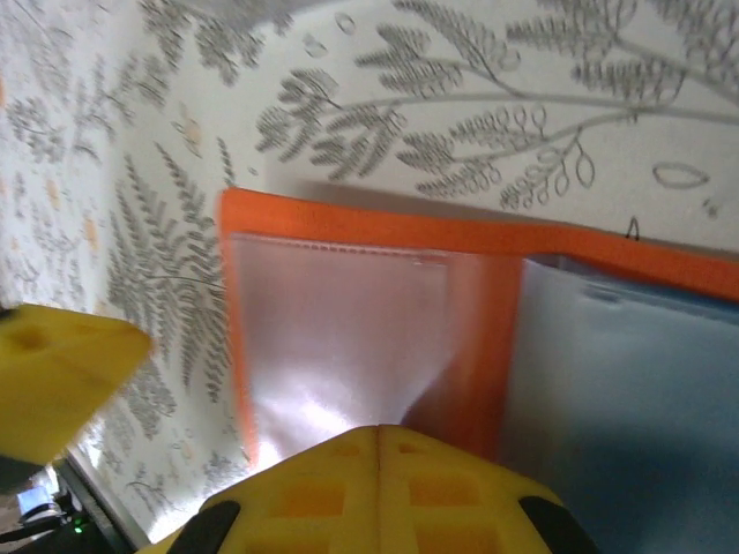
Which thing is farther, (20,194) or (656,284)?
(20,194)

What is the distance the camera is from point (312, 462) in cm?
7.4

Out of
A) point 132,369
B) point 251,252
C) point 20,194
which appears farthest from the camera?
point 20,194

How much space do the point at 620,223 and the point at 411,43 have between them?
0.166 ft

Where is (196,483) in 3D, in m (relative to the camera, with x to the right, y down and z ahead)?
(-0.081, 0.095, 0.206)

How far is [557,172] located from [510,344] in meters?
0.03

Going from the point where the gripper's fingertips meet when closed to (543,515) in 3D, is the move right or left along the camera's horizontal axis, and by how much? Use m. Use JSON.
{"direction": "right", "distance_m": 0.021}

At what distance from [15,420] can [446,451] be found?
13.0 centimetres

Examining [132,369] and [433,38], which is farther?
[132,369]

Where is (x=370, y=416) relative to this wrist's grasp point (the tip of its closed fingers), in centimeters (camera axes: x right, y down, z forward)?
(-0.2, -0.2, 1.4)

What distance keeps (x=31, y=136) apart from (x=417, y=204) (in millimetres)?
285

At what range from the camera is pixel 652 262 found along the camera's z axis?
65mm

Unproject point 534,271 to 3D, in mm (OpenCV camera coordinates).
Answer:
(27, -1, 75)

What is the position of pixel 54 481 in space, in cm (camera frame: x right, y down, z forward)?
(-29.1, 18.8, 40.8)

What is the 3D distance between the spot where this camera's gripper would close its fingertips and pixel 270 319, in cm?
5.0

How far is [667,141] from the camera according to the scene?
0.06 metres

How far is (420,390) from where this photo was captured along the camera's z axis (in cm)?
9.5

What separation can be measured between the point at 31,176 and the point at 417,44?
12.00 inches

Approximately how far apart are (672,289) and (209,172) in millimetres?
128

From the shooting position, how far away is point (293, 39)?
10.6 centimetres

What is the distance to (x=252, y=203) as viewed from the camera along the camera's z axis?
0.12m

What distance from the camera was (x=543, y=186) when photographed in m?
0.07

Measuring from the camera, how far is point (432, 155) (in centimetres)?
8.8

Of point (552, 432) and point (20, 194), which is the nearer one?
point (552, 432)

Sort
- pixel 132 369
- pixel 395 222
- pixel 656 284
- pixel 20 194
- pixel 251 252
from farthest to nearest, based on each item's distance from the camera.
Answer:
pixel 20 194 > pixel 132 369 > pixel 251 252 > pixel 395 222 > pixel 656 284

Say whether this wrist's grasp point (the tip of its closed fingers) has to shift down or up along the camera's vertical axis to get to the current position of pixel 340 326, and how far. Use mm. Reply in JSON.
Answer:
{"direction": "up", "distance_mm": 24}

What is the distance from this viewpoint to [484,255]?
80 millimetres
